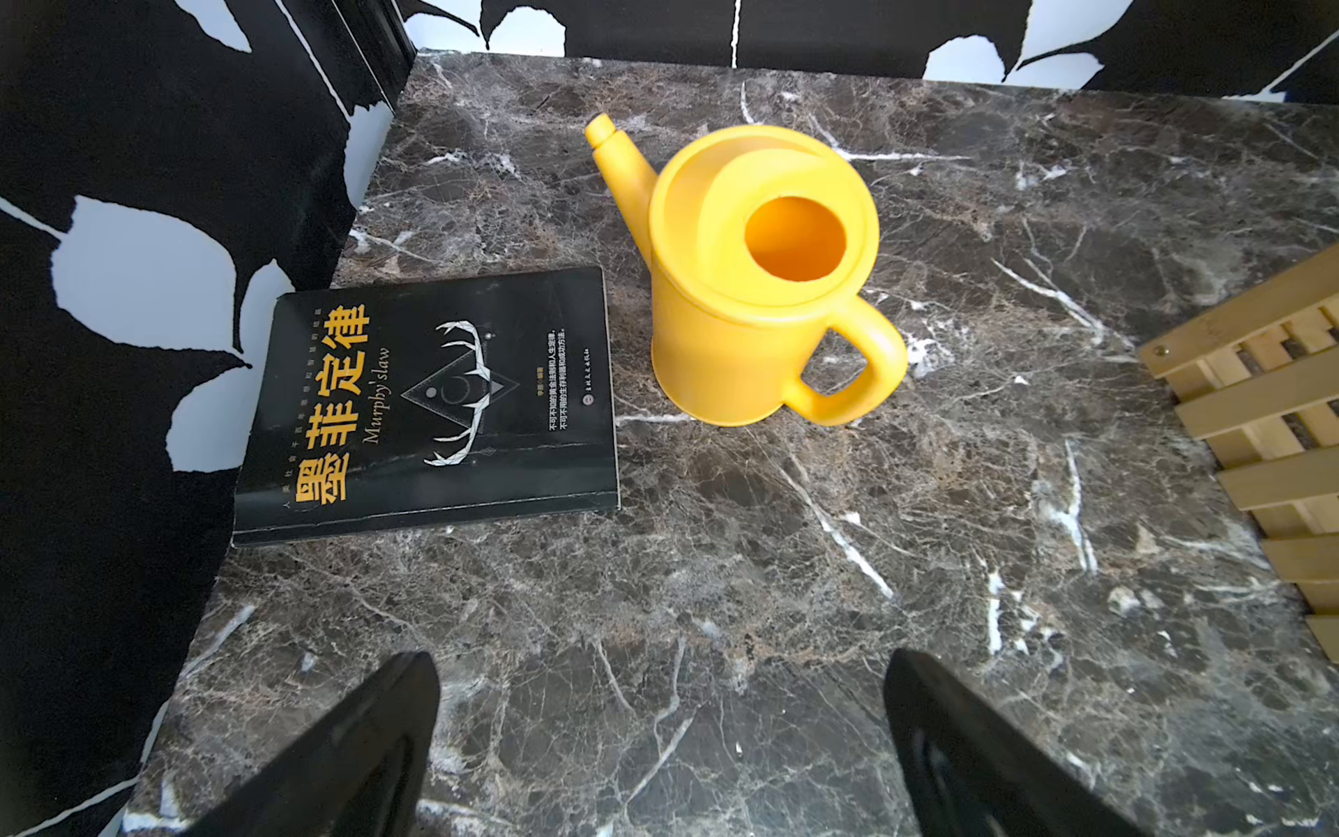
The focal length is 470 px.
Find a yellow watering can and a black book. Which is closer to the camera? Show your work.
Yellow watering can: pixel (755, 222), depth ~ 19.7 cm
Black book: pixel (434, 411), depth ~ 27.3 cm
Depths: 19.7 < 27.3
Closer: yellow watering can
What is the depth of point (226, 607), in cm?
25.2
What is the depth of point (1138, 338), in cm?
30.2
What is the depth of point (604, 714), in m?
0.233
